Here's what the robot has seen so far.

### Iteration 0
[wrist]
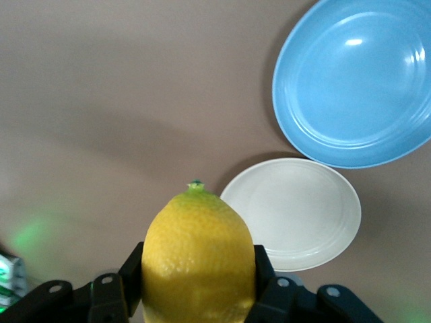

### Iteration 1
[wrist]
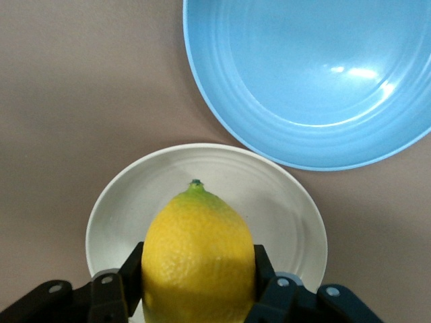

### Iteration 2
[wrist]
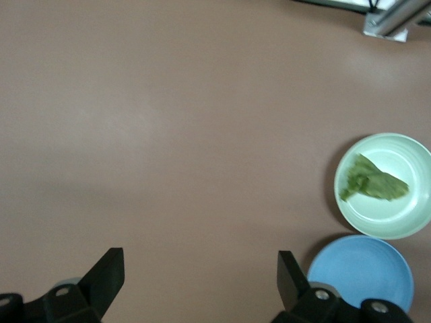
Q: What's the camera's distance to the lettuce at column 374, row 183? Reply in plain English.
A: The estimated depth of the lettuce at column 374, row 183 from the camera is 47.6 cm.
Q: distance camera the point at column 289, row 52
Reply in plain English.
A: Looking through the camera, the point at column 289, row 52 is about 50.3 cm away.
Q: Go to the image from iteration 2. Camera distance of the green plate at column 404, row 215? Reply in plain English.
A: From the lens, the green plate at column 404, row 215 is about 49.5 cm away.
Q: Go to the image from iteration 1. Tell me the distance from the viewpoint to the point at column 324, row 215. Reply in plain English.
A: The z-distance from the camera to the point at column 324, row 215 is 22.4 cm.
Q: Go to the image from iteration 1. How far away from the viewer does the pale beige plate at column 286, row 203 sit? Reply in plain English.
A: Along the camera's viewing axis, the pale beige plate at column 286, row 203 is 21.6 cm out.
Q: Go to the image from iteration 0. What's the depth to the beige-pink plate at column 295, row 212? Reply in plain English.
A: The depth of the beige-pink plate at column 295, row 212 is 37.6 cm.
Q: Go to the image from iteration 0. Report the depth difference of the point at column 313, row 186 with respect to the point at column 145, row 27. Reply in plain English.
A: The camera's distance to the point at column 313, row 186 is greater than its distance to the point at column 145, row 27 by 6.1 cm.
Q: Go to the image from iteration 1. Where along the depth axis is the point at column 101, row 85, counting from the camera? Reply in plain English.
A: The depth of the point at column 101, row 85 is 19.7 cm.
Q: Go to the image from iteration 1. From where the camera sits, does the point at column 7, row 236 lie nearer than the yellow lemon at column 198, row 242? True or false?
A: false
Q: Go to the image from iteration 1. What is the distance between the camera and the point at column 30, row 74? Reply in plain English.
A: The point at column 30, row 74 sits 19.5 cm from the camera.
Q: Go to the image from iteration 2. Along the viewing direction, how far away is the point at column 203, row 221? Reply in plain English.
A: The distance from the camera to the point at column 203, row 221 is 51.1 cm.
